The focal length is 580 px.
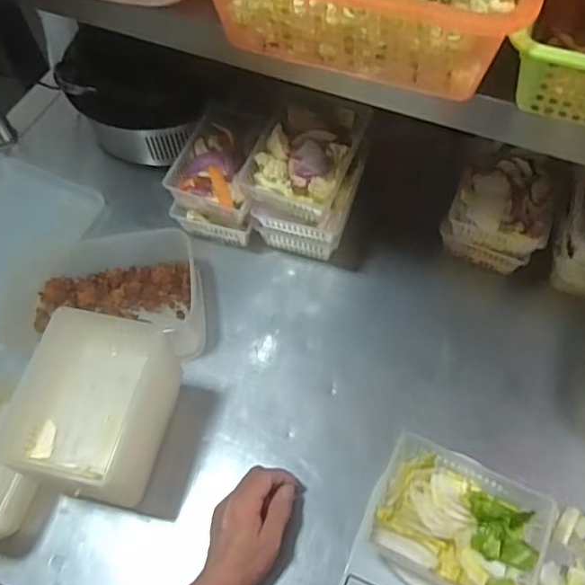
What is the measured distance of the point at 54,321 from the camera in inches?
22.35

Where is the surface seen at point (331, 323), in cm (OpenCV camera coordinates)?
(5.0, 3.9, 73.4)

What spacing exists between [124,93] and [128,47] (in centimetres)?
6.4

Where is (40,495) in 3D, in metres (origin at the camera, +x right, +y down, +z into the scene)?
(-0.281, 0.227, 0.640)

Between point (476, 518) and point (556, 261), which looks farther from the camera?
point (556, 261)

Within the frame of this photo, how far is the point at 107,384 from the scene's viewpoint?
1.916 feet

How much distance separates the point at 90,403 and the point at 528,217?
54.0 cm

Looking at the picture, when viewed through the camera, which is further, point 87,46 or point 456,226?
point 87,46

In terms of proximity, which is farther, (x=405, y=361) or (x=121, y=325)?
(x=405, y=361)

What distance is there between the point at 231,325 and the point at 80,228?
27.3 centimetres

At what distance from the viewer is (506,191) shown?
0.70 metres

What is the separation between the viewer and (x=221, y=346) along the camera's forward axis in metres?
0.73

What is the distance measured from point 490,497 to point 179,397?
0.36 meters

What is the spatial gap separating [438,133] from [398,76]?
36.8 centimetres

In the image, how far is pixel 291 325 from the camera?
0.73 meters

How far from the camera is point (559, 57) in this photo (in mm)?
388

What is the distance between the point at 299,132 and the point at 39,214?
15.25 inches

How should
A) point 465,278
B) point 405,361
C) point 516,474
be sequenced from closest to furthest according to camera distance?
point 516,474 → point 405,361 → point 465,278

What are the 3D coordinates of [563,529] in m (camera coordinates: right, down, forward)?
(0.283, 0.248, 0.601)

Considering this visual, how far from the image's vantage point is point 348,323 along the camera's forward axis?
734 millimetres

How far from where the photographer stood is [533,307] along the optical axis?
0.76m

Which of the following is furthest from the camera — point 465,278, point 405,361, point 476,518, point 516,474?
point 465,278

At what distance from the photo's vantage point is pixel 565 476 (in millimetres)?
638
